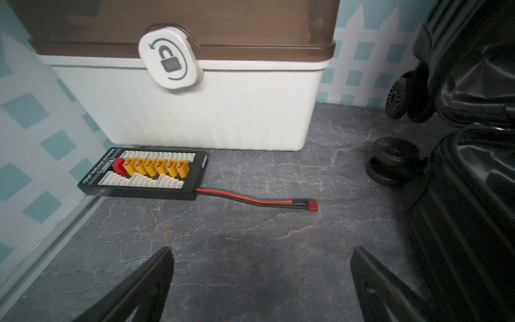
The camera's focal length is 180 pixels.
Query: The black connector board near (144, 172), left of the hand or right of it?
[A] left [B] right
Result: [A] left
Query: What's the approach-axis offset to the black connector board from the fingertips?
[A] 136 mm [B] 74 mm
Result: [A] 136 mm
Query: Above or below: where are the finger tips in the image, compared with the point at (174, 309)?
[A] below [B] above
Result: [B] above
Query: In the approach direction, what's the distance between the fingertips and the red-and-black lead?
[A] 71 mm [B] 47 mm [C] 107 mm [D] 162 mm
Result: [C] 107 mm
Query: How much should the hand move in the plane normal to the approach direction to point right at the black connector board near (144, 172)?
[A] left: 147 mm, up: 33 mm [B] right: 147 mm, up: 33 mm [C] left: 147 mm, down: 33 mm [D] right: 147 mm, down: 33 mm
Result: [C] left: 147 mm, down: 33 mm
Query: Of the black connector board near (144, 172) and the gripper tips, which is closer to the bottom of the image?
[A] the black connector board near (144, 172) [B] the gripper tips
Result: [B] the gripper tips
